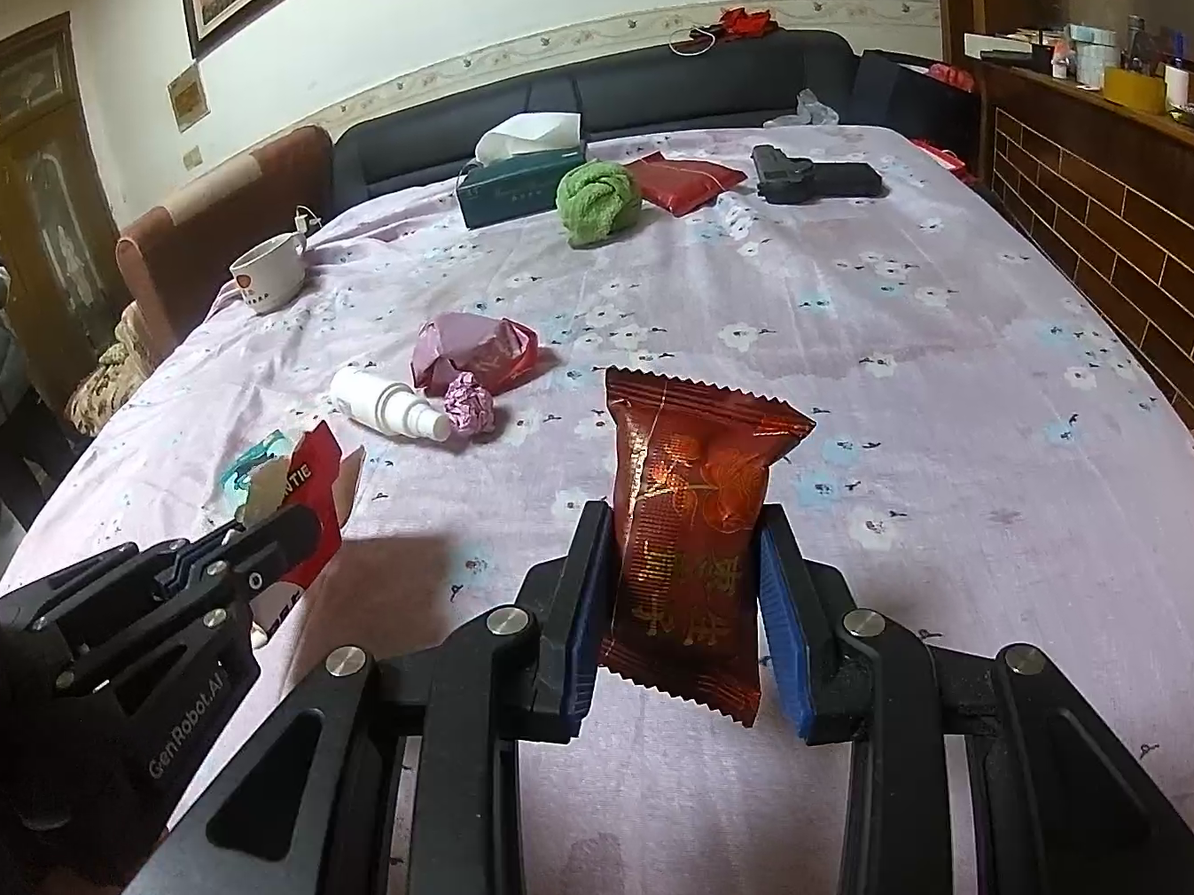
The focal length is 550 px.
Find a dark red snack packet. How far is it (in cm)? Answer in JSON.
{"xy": [696, 451], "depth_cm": 11.3}
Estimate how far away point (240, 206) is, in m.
1.299
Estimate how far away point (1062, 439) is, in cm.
20.1
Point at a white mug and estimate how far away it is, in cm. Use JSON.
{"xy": [268, 275], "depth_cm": 45.4}
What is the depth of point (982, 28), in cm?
96.5
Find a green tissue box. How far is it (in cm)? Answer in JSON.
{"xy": [518, 187], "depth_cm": 52.1}
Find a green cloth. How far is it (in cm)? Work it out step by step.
Position in the image: (597, 198)
Edge pixels: (559, 214), (636, 185)
Span in the image = sqrt((636 - 559)**2 + (214 - 185)**2) = 82 px
Physical span ~ 6.9 cm
Depth = focal length * physical span / span in the image = 550 * 6.9 / 82 = 46.3 cm
